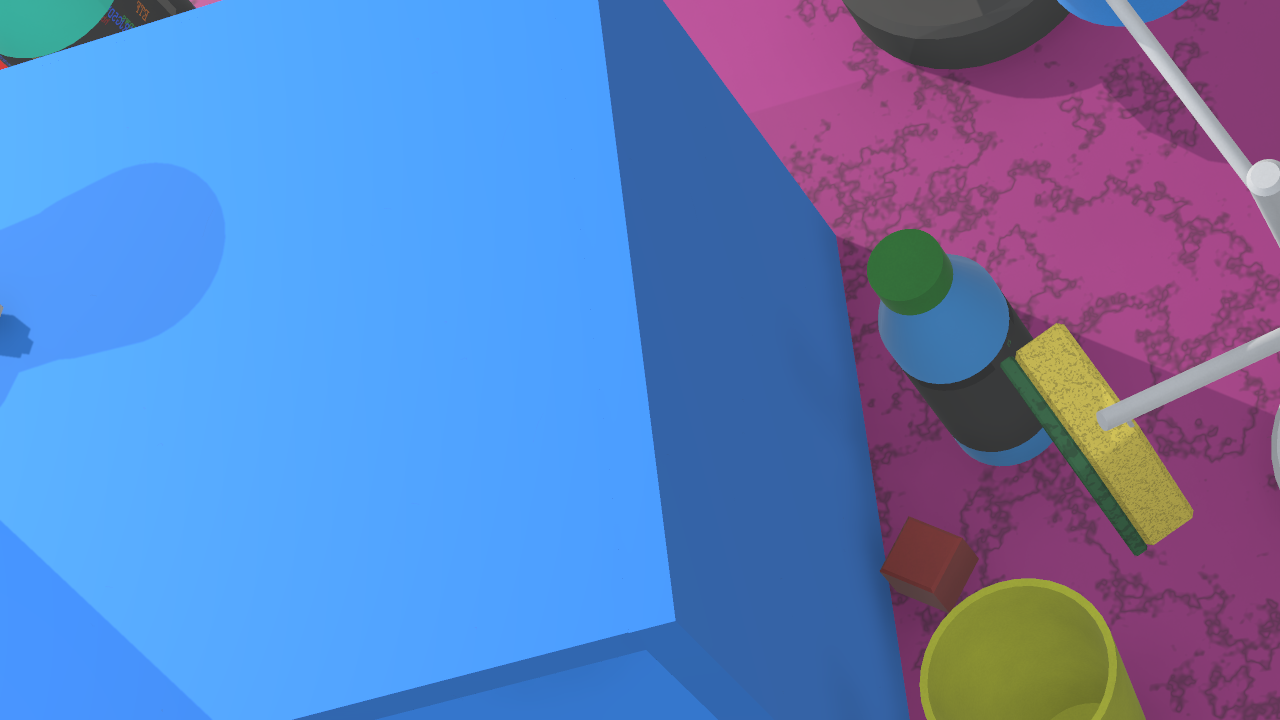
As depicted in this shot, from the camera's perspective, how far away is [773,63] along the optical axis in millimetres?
1755

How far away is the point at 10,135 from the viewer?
1518 mm

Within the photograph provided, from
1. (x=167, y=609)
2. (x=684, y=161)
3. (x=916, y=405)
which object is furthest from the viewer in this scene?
(x=916, y=405)

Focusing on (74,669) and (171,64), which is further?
(171,64)

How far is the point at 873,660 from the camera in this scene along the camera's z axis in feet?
5.163

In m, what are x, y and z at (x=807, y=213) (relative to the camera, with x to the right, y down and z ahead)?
(0.069, -0.060, 1.669)

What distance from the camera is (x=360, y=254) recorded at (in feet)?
4.718

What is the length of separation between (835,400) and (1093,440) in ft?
0.627

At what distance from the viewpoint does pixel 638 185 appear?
1431mm

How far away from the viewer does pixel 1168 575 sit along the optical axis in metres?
1.590

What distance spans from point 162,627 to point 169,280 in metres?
0.135

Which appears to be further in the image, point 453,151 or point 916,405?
point 916,405

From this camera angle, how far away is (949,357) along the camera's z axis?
1549 mm

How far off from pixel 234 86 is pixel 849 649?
314 mm

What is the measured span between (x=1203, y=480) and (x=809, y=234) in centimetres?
19.2

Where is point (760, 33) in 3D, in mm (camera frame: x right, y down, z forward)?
(52, -141, 1763)

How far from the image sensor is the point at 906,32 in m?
1.698

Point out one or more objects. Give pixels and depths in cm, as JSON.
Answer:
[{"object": "bottle", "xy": [955, 344], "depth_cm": 154.5}]
